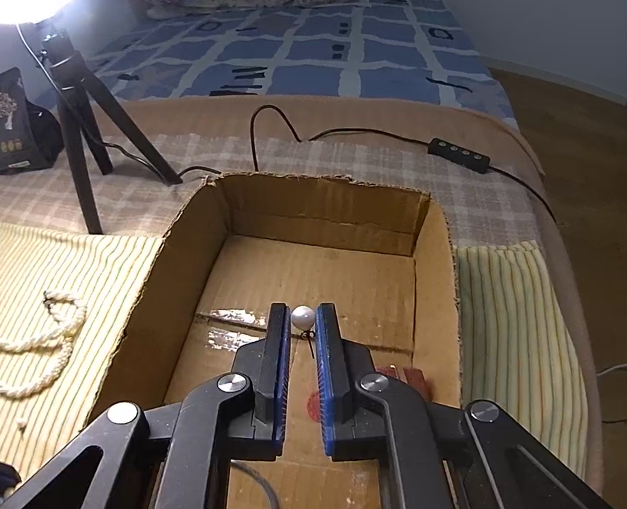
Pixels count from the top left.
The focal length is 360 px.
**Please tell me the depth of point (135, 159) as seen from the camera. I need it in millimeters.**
378

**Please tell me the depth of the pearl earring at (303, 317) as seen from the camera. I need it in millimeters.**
131

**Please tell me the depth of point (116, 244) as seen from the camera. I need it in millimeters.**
292

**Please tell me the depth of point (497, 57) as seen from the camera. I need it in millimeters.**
1242

